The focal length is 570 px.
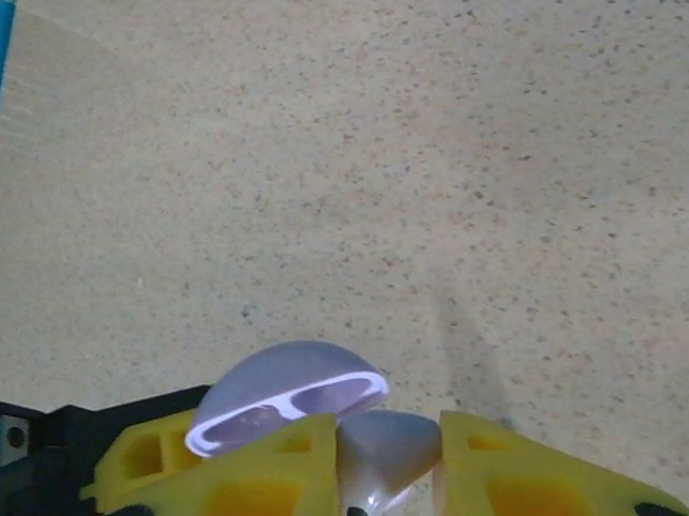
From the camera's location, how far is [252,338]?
0.354m

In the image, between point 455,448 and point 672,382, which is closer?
point 455,448

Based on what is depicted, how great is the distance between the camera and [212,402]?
5.22 inches

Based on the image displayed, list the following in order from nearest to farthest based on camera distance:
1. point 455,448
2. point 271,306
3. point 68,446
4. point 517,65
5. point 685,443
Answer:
point 455,448
point 68,446
point 685,443
point 517,65
point 271,306

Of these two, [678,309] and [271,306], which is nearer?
[678,309]

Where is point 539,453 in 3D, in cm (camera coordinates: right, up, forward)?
(2.6, -2.6, 7.5)

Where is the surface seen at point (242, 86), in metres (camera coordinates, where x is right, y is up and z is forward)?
(-0.070, 0.118, 0.395)

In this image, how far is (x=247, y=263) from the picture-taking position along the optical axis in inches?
14.39

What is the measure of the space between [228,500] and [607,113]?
22.4cm

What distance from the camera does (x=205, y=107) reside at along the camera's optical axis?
1.369ft

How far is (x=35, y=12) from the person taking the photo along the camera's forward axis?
649 mm

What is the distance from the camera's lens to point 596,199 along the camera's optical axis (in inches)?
9.18

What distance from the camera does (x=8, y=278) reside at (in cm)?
59.0

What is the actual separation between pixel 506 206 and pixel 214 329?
0.210 m

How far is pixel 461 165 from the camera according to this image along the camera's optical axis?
27.7 cm

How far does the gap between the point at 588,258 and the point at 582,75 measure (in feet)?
0.268

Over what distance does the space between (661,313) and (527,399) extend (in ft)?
0.215
